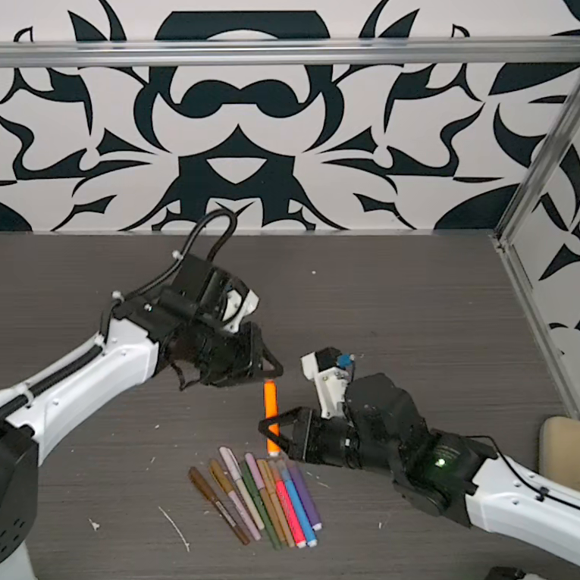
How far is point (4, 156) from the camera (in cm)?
113.0
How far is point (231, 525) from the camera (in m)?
0.84
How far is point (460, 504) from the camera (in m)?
0.56
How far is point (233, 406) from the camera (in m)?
0.97
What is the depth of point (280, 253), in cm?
124.3
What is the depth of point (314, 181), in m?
1.18
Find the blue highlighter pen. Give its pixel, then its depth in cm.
(311, 541), 82.4 cm
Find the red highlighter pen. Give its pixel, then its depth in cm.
(277, 478), 88.2 cm
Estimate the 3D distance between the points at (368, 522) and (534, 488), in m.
0.36
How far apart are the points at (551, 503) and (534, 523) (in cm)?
2.3
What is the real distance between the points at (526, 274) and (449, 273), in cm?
17.6
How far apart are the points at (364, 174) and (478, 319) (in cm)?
36.3
